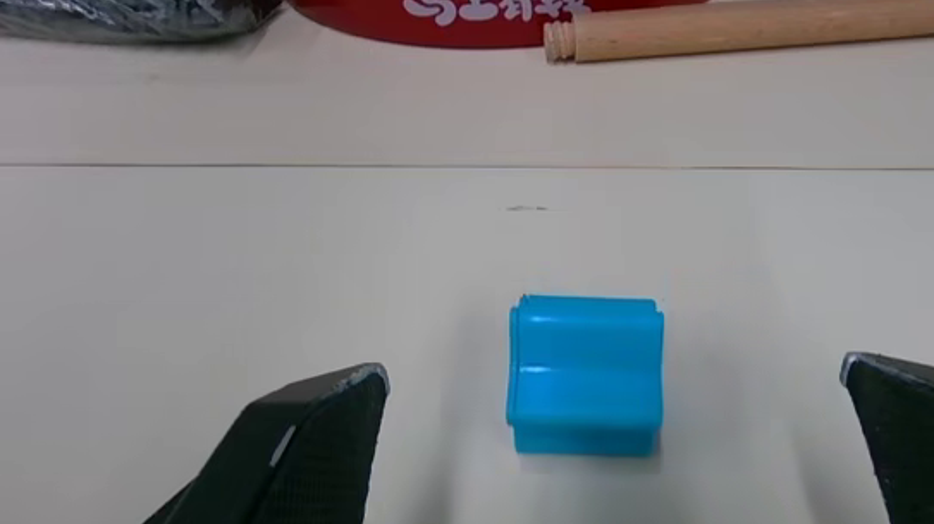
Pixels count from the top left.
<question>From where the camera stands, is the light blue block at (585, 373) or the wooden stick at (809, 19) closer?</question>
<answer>the light blue block</answer>
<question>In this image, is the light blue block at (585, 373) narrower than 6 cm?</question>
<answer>yes</answer>
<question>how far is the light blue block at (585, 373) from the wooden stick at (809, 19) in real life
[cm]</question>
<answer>18.5 cm</answer>
